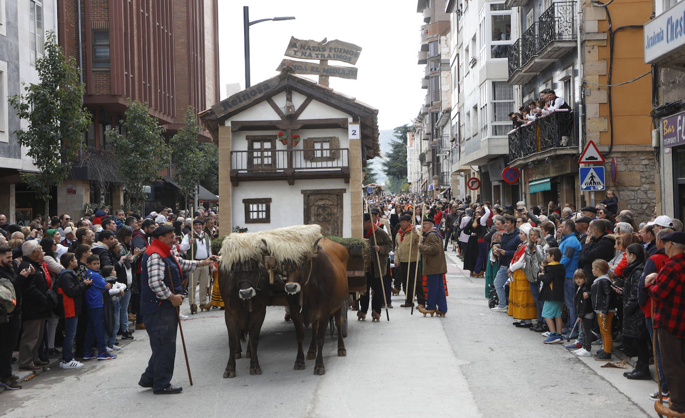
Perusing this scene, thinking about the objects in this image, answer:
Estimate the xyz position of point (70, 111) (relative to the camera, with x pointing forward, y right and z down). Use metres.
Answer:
(17.84, -7.18, -2.56)

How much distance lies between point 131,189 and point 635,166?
19.2m

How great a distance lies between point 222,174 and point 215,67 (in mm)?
54926

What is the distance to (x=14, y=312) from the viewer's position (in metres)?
8.32

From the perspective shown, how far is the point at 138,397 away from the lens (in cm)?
770

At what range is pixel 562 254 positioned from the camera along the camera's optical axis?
10.7m

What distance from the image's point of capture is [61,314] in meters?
9.43

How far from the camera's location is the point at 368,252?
1159 cm

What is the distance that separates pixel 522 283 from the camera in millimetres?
11711

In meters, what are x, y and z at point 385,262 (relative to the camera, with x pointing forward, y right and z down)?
(13.20, 0.83, 1.04)

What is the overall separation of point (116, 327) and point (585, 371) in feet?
22.8

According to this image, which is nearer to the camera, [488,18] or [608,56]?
[608,56]

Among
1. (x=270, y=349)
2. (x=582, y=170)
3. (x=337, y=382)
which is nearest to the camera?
(x=337, y=382)

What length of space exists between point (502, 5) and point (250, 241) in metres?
24.1

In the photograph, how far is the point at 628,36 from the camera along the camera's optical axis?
1939cm

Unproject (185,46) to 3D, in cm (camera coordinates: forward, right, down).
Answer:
(5409, -1253, -1302)

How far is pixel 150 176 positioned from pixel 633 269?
23.0 metres

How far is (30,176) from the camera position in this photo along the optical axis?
59.2ft

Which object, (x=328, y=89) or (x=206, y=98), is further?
(x=206, y=98)

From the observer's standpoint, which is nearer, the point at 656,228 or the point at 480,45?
the point at 656,228

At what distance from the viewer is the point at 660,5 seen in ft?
46.8

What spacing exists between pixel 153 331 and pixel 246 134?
30.1 ft

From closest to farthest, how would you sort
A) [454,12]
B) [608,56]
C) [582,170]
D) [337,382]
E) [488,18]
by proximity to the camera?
[337,382]
[582,170]
[608,56]
[488,18]
[454,12]
